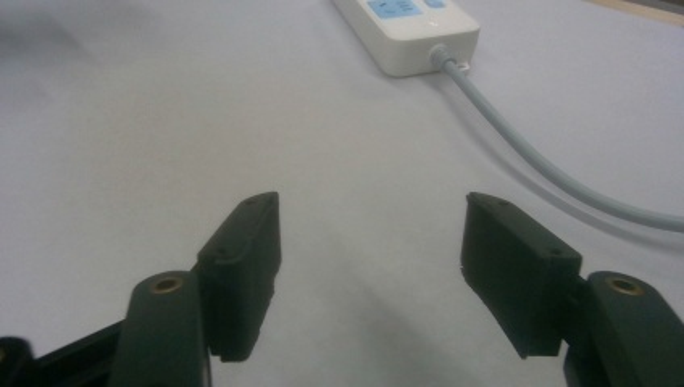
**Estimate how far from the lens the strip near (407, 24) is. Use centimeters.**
24.3 centimeters

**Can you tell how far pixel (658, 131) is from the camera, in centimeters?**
21.4 centimeters

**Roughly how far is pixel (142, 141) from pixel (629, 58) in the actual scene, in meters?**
0.357 meters

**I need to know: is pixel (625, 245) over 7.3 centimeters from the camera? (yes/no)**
Yes

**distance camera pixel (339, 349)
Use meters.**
0.133 meters

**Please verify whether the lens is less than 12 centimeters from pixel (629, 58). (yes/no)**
No

